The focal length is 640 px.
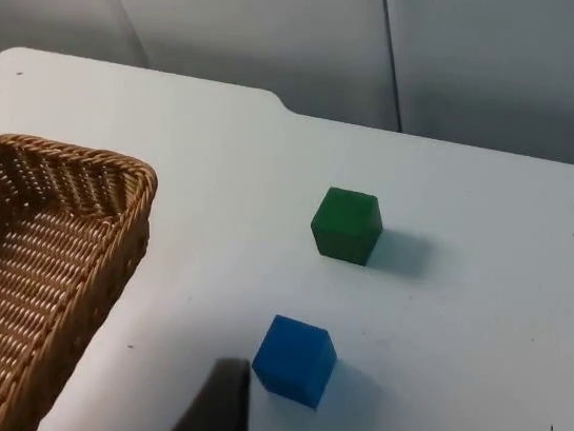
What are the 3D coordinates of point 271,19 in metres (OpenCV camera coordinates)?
(-0.019, -0.238, 0.790)

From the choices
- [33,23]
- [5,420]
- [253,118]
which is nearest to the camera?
[5,420]

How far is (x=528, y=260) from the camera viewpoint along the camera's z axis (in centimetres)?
59.4

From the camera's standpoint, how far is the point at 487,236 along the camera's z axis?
62.0cm

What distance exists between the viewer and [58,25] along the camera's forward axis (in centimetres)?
102.2

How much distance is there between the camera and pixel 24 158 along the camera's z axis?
552 mm

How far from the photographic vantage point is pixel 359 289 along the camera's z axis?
61.0cm

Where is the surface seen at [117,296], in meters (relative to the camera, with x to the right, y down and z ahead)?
(-0.132, 0.063, 0.496)

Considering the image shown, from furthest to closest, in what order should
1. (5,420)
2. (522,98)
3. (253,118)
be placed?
(253,118) → (522,98) → (5,420)

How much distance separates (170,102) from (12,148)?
1.109 feet

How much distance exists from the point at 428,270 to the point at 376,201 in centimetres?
8.1

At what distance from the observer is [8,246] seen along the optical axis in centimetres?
57.1

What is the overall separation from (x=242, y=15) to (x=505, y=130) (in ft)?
1.13

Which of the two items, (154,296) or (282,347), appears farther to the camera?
(154,296)

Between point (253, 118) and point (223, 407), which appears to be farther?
point (253, 118)

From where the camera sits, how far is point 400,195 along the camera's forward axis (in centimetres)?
67.5

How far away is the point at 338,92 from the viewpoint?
2.733 ft

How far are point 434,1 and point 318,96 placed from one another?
0.762 feet

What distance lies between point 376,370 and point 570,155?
1.186 feet

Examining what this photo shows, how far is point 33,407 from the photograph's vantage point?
41.9 cm

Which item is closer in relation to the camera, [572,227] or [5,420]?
[5,420]

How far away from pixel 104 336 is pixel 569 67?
1.737 ft

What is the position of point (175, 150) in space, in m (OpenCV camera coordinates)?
(-0.139, -0.081, 0.798)
